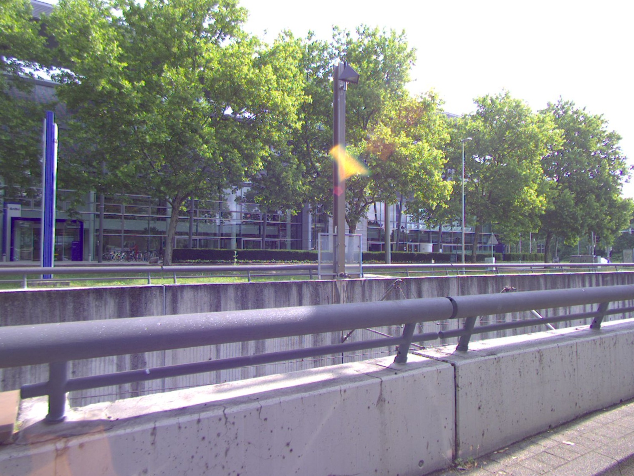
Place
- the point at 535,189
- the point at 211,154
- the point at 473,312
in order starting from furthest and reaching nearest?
1. the point at 535,189
2. the point at 211,154
3. the point at 473,312

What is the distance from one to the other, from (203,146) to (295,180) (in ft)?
20.6

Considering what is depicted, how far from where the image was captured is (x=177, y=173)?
68.8 ft

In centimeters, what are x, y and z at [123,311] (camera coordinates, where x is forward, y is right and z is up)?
(863, -419, -153)

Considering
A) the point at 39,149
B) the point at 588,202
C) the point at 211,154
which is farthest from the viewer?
the point at 588,202

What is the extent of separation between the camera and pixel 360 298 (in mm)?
12412

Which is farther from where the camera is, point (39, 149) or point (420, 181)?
point (420, 181)

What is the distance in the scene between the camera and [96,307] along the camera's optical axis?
8361mm

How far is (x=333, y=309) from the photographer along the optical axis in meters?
11.8

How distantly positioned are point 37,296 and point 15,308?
0.41 meters

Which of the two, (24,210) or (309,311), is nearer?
(309,311)

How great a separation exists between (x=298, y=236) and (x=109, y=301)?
4428 cm

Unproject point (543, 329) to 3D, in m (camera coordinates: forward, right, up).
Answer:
(18.09, 9.55, -3.73)

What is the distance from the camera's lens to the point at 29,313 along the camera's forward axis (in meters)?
7.67

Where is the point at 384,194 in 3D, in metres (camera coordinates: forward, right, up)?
(30.20, 4.85, 2.99)

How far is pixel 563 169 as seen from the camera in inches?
1644

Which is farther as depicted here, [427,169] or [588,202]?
[588,202]

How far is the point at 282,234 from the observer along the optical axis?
62.5 m

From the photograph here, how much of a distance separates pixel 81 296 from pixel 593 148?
52.4 meters

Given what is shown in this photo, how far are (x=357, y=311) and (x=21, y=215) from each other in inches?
1358

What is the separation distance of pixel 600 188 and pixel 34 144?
152 feet

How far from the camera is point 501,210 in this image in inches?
1633

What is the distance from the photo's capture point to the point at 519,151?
39681 mm
